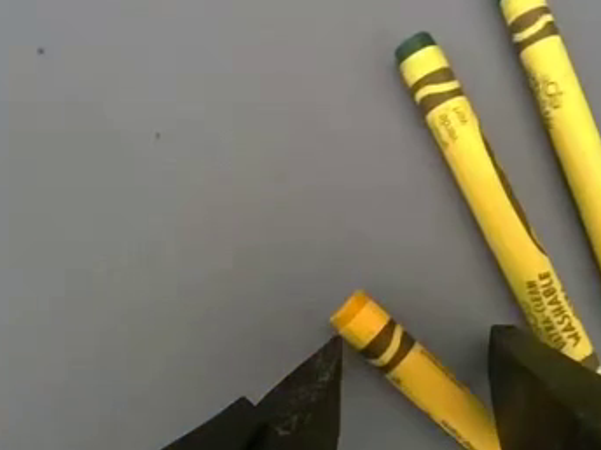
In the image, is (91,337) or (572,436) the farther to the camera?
(91,337)

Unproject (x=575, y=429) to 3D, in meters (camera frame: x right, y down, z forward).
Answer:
(0.033, 0.025, 0.064)

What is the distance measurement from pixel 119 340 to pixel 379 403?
50 mm

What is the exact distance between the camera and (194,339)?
0.11m

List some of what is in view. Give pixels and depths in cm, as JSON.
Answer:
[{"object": "desk", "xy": [48, 196], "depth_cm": 10.9}]

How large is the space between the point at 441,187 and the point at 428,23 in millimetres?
33

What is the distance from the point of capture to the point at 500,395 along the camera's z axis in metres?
0.09

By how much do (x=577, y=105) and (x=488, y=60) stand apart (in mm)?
20

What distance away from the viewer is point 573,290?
10.7 cm

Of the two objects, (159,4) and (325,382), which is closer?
(325,382)

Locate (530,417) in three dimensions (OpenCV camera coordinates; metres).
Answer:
(0.033, 0.028, 0.078)

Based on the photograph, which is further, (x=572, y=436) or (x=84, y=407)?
(x=84, y=407)

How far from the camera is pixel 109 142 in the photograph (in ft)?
0.36

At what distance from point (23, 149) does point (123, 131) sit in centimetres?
1.8

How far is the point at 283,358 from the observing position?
105mm

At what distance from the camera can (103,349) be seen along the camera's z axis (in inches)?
4.15

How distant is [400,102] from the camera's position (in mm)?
111

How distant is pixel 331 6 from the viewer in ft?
0.37
